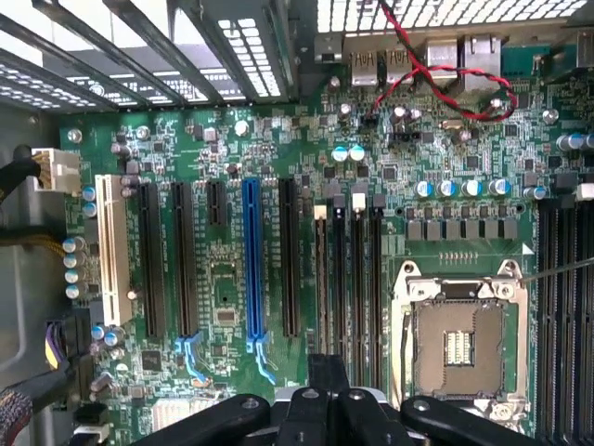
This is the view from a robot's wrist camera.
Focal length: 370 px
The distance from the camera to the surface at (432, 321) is 8 inches.
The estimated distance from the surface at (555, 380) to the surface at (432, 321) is 3 inches.
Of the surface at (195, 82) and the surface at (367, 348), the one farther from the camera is the surface at (367, 348).
